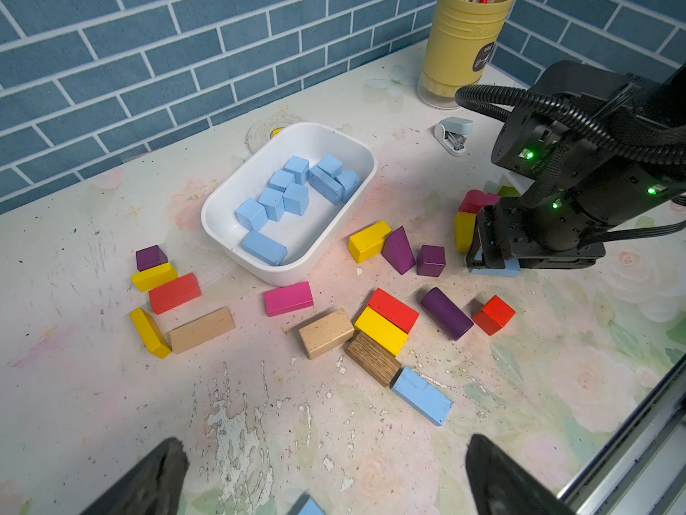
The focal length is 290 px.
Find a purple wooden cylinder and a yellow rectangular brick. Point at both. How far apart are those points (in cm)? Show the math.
Purple wooden cylinder: at (451, 319), depth ≈ 33.8 cm
Yellow rectangular brick: at (371, 322), depth ≈ 34.8 cm
Offset in the image plane ≈ 9.2 cm
Depth offset = 34.8 − 33.8 = 1.0 cm
Straight-line distance = √(offset in the image plane² + depth offset²) = √(9.2² + 1.0²) = 9.3 cm
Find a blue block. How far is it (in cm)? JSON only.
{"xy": [431, 403], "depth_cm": 30.8}
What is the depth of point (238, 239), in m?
0.421
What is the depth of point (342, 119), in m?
0.553
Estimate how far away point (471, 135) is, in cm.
53.0
